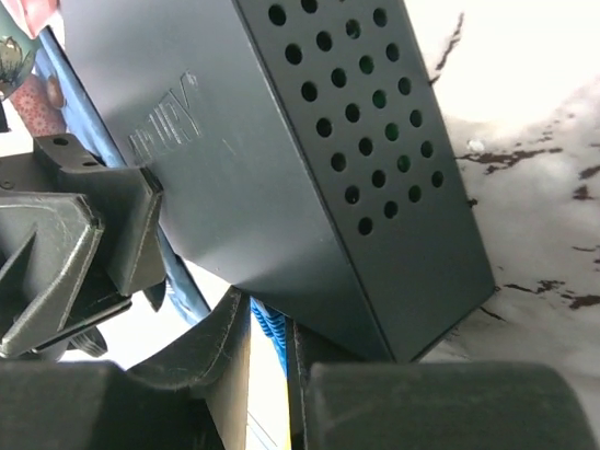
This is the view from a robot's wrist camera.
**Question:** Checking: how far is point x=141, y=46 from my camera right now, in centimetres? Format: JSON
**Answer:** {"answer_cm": 9.4}

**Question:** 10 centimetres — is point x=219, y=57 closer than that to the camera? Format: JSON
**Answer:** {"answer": true}

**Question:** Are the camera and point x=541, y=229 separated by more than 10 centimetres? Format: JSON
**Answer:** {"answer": false}

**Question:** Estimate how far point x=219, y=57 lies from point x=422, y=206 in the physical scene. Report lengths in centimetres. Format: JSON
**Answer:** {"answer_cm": 3.9}

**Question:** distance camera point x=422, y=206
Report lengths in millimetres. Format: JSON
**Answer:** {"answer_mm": 68}

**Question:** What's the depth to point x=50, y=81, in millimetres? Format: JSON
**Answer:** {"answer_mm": 472}

